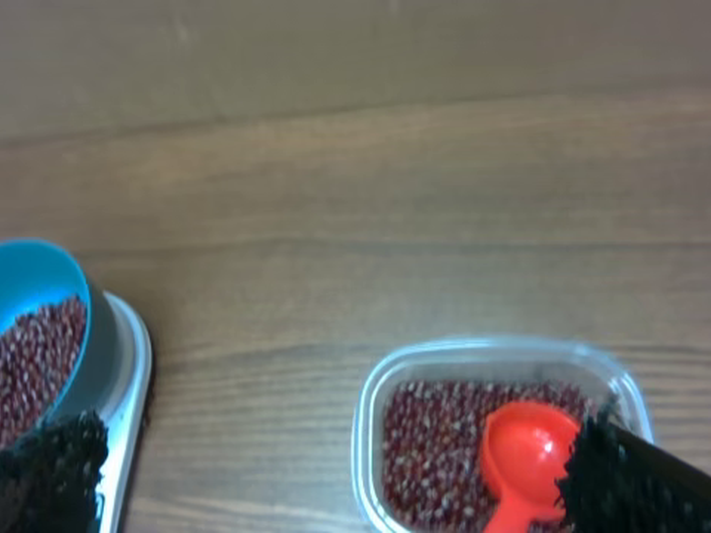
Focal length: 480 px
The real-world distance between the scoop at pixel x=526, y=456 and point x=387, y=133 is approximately 32.3 cm.
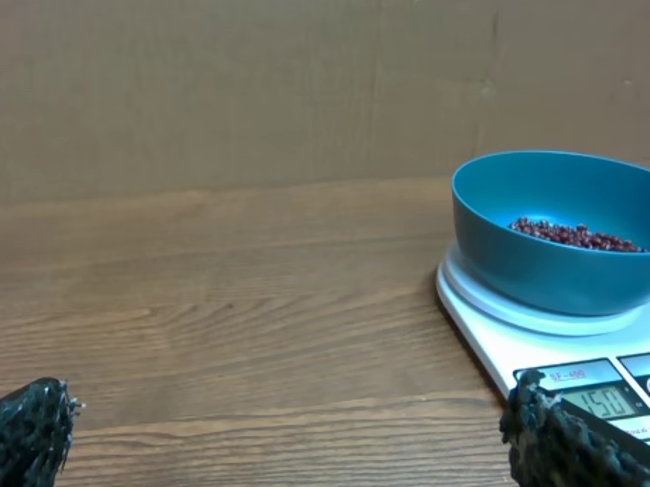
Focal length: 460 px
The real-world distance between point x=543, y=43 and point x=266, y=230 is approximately 41.8 cm.
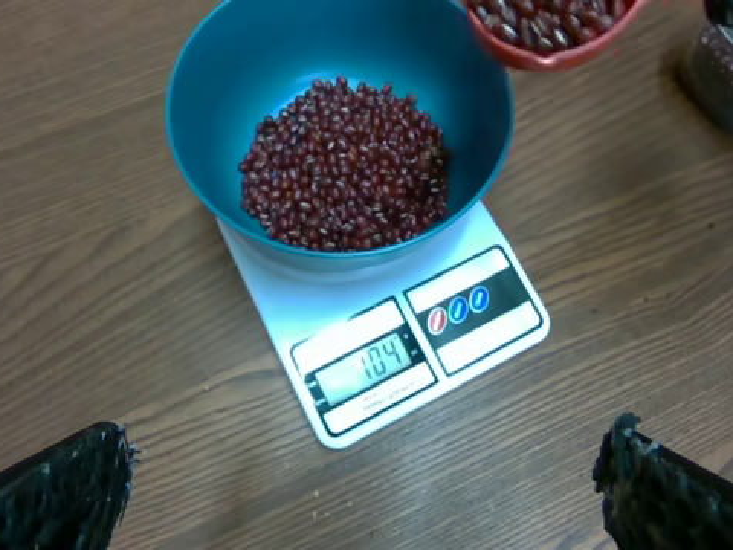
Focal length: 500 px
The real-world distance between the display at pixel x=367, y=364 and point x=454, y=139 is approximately 14.2 cm.
